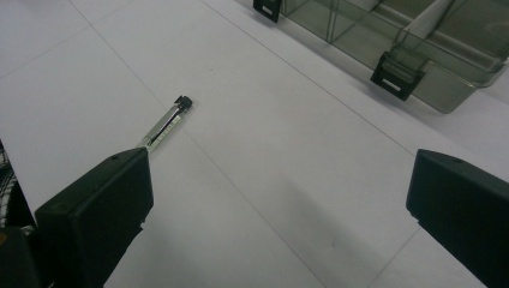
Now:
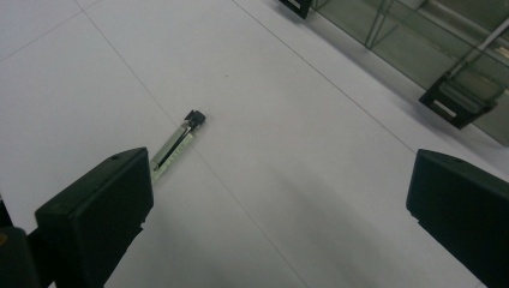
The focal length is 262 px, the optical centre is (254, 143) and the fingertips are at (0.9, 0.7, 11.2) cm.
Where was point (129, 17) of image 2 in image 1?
[130, 28]
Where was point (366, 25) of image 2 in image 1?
[324, 23]
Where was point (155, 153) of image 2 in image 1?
[148, 130]
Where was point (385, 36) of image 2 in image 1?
[344, 33]
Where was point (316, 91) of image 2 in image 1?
[286, 79]
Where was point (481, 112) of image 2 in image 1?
[415, 81]
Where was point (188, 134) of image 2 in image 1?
[177, 115]
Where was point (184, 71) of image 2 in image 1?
[175, 67]
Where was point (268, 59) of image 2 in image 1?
[246, 55]
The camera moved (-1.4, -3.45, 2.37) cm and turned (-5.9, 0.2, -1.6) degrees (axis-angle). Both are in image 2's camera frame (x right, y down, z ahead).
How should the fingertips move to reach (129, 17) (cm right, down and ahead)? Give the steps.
Match in image 1: (130, 28)
Lens distortion: small
Corrected for the turn = (130, 28) rotated by (5.9, -0.2, 1.6) degrees = (126, -10)
Parallax in y = -10 − 17 = -27 px
Pixels from centre = -10 − 143 = -153 px
Depth = (focal length × move down − pixels from centre × move ahead) / parallax = (262 × (-3.45) − (-153) × 2.37) / (-27) = (-903.9 − (-362.61)) / (-27) = -541.29 / (-27) = 20.0 cm
Right of the camera ≈ -9.6 cm
Down from the camera ≈ -9.8 cm
Offset = (right, down, depth) − fingertips = (-9.6, -9.8, 20.0) − (0.9, 0.7, 11.2) = (-10.5, -10.5, 8.8) cm
Between the fingers? no
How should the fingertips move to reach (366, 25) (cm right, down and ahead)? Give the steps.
Match in image 1: (324, 23)
Lens distortion: small
Corrected for the turn = (324, 23) rotated by (5.9, -0.2, 1.6) degrees = (331, -9)
Parallax in x = 331 − 366 = -35 px
Pixels from centre = 331 − 254 = 77 px
Depth = (focal length × move right − pixels from centre × move ahead) / parallax = (262 × (-1.4) − 77 × 2.37) / (-35) = (-366.8 − 182.49) / (-35) = -549.29 / (-35) = 15.7 cm
Right of the camera = (x − centre x) × depth / focal length = (366 − 254) × 15.7 / 262 = 6.7 cm
Down from the camera = (y − centre y) × depth / focal length = (25 − 143) × 15.7 / 262 = -7.1 cm
Offset = (right, down, depth) − fingertips = (6.7, -7.1, 15.7) − (0.9, 0.7, 11.2) = (5.8, -7.8, 4.5) cm
Between the fingers? no
